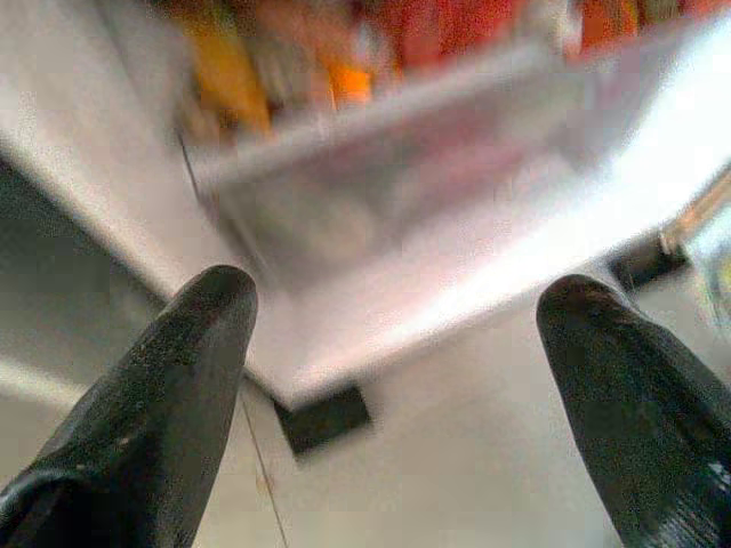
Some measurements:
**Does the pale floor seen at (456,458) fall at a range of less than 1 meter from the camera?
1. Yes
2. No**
1

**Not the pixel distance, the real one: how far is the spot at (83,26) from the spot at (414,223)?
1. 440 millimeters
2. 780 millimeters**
1

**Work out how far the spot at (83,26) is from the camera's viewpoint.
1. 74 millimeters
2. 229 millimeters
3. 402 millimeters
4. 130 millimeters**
2

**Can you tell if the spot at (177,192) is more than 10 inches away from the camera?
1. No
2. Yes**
2

